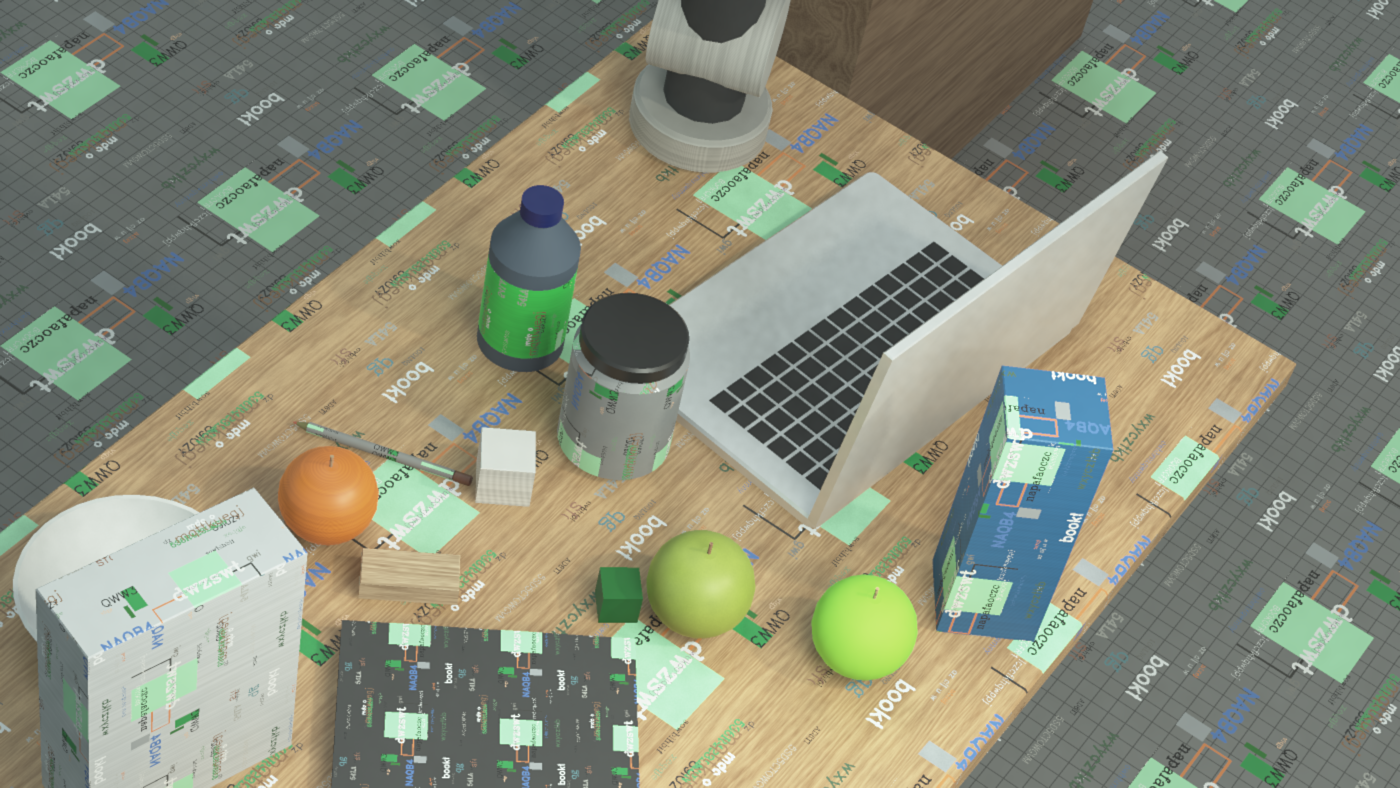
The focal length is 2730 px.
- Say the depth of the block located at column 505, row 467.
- ~1.9 meters.
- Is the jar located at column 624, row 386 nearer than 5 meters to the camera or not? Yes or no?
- Yes.
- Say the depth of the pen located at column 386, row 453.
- ~1.9 meters.
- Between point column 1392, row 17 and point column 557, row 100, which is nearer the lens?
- Point column 557, row 100.
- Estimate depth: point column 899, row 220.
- ~2.2 meters.
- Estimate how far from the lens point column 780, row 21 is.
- ~2.1 meters.
